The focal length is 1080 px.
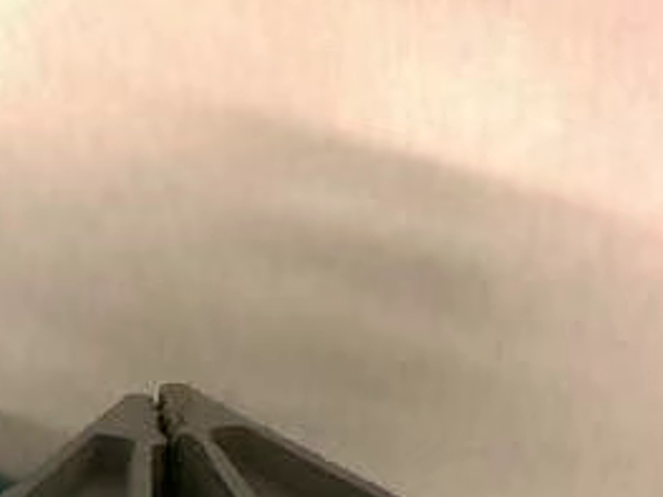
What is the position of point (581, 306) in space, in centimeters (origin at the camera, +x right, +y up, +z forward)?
(4.2, -1.0, 20.1)

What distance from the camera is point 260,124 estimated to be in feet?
0.621

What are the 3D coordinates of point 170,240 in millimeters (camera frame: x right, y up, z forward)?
(-29, 1, 192)

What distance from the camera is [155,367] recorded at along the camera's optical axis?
7.76 inches

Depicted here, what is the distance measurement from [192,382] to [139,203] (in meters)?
0.035

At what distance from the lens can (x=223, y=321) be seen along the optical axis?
0.196 metres

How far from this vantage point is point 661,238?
20.0 cm

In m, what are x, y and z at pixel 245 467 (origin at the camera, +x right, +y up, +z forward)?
(-0.009, -0.022, 0.109)

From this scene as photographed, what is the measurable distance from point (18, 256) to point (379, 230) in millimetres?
65

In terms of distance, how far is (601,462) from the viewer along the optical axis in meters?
0.208

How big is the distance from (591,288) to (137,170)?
0.082 metres

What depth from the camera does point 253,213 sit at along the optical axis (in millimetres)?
193

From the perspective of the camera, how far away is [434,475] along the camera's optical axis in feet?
0.676

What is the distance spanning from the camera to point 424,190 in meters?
0.194

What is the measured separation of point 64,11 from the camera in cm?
18.2
